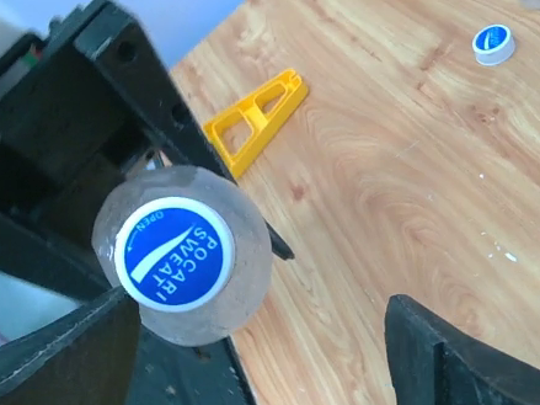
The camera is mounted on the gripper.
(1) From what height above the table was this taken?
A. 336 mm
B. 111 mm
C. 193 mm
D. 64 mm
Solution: A.
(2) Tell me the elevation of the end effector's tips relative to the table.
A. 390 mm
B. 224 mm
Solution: B.
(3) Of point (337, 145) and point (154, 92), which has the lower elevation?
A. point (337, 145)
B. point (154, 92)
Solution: A.
